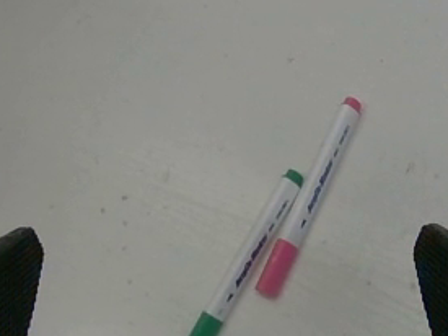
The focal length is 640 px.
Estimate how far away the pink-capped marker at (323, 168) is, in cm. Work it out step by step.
Physical size: about 12.4 cm
Opposite edges: (264, 295), (357, 99)
Apparent size = sqrt((357 - 264)^2 + (295 - 99)^2) = 217 px
Depth = focal length * physical size / apparent size = 640 * 12.4 / 217 = 36.6 cm
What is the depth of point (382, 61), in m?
0.383
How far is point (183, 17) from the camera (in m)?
0.436
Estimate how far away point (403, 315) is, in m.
0.324
